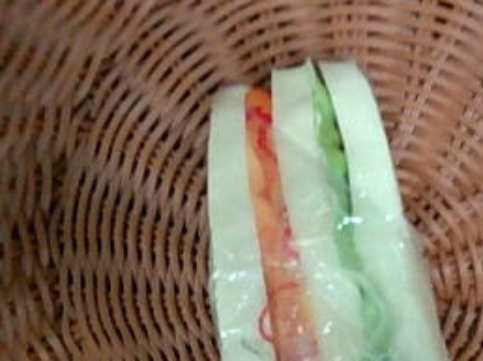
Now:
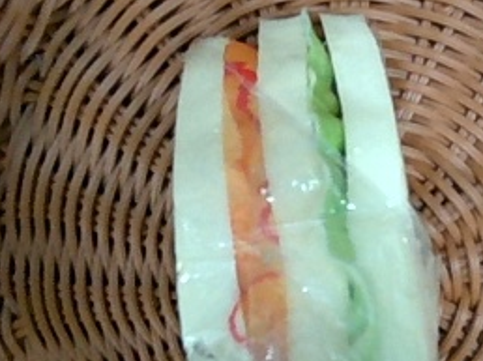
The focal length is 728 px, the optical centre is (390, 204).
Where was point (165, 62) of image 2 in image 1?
[196, 103]
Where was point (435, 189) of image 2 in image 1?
[427, 206]
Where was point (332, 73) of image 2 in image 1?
[333, 112]
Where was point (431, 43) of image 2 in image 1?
[421, 82]
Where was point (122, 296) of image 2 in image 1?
[163, 302]
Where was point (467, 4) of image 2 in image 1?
[450, 48]
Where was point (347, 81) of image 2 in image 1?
[346, 118]
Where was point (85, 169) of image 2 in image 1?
[130, 194]
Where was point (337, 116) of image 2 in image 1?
[340, 149]
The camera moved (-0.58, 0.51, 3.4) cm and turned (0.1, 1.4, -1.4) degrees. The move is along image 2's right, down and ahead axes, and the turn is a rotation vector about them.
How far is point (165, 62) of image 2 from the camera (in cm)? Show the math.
In image 1: (196, 103)
Lens distortion: small
Without the rotation = (196, 103) rotated by (-0.1, -1.4, 1.4) degrees = (179, 99)
Parallax in y = 99 - 62 = 37 px
Pixels from centre = 99 - 204 = -105 px
Depth = (focal length × move down - pixels from centre × move ahead) / parallax = (728 × 0.51 - (-105) × 3.4) / 37 = (371.28 - (-357)) / 37 = 728.28 / 37 = 19.7 cm
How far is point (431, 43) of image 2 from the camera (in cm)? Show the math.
In image 1: (421, 82)
Lens distortion: small
Without the rotation = (421, 82) rotated by (-0.1, -1.4, 1.4) degrees = (406, 84)
Parallax in y = 84 - 43 = 41 px
Pixels from centre = 84 - 204 = -120 px
Depth = (focal length × move down - pixels from centre × move ahead) / parallax = (728 × 0.51 - (-120) × 3.4) / 41 = (371.28 - (-408)) / 41 = 779.28 / 41 = 19.0 cm
